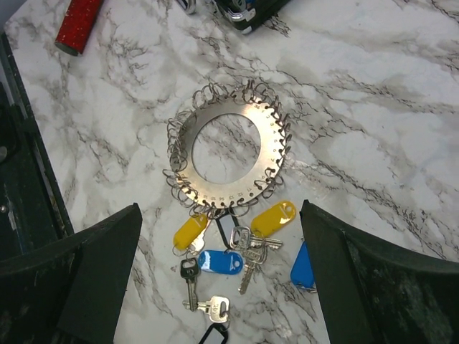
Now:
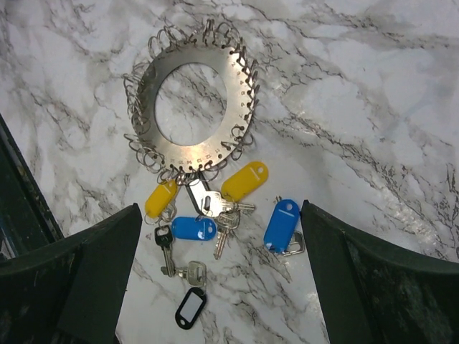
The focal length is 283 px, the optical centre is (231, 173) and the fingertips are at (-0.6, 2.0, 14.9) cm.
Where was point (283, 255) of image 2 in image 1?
[309, 292]
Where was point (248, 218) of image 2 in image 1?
[275, 254]
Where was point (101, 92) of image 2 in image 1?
[143, 134]
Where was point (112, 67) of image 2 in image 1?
[157, 113]
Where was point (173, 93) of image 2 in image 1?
[211, 138]
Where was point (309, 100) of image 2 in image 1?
[334, 150]
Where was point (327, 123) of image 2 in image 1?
[351, 170]
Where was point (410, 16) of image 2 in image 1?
[420, 87]
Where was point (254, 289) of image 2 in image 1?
[278, 327]
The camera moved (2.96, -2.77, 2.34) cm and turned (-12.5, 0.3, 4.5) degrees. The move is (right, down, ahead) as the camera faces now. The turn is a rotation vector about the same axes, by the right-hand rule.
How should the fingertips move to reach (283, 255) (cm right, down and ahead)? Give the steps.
In image 1: (309, 292)
Lens distortion: small
With the camera's turn undone = (309, 292) rotated by (12.5, -0.3, -4.5) degrees = (309, 219)
Shift in y = 219 − 255 = -36 px
Pixels from centre = 219 − 173 = 46 px
Depth = (focal length × move down − pixels from centre × move ahead) / shift = (283 × (-2.77) − 46 × 2.34) / (-36) = (-783.91 − 107.64) / (-36) = -891.55 / (-36) = 24.8 cm
Right of the camera = (x − centre x) × depth / focal length = (283 − 231) × 24.8 / 283 = 4.6 cm
Down from the camera = (y − centre y) × depth / focal length = (255 − 173) × 24.8 / 283 = 7.2 cm
Offset = (right, down, depth) − fingertips = (4.6, 7.2, 24.8) − (-0.6, 2.0, 14.9) = (5.2, 5.2, 9.9) cm
If I closed now, would that point be between the fingertips? no
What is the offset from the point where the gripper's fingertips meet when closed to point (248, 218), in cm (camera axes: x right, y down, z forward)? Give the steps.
In image 1: (275, 254)
Lens distortion: small
With the camera's turn undone = (275, 254) rotated by (12.5, -0.3, -4.5) degrees = (276, 187)
Shift in y = 187 − 218 = -31 px
Pixels from centre = 187 − 173 = 14 px
Depth = (focal length × move down − pixels from centre × move ahead) / shift = (283 × (-2.77) − 14 × 2.34) / (-31) = (-783.91 − 32.76) / (-31) = -816.67 / (-31) = 26.3 cm
Right of the camera = (x − centre x) × depth / focal length = (248 − 231) × 26.3 / 283 = 1.6 cm
Down from the camera = (y − centre y) × depth / focal length = (218 − 173) × 26.3 / 283 = 4.2 cm
Offset = (right, down, depth) − fingertips = (1.6, 4.2, 26.3) − (-0.6, 2.0, 14.9) = (2.2, 2.2, 11.4) cm
If I closed now, would that point be between the fingertips? no
